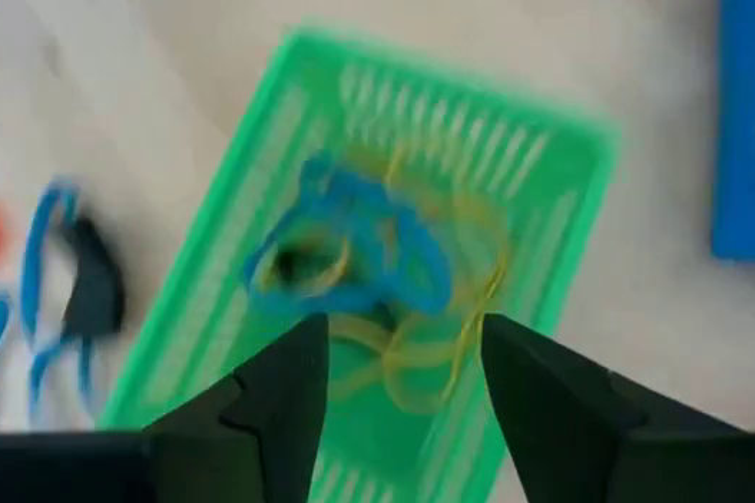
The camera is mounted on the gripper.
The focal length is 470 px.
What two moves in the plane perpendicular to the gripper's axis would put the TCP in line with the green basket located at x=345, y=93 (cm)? The gripper should go 1.9 cm to the left and 5.1 cm up.
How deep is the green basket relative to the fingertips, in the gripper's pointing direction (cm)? The green basket is 9.3 cm ahead.
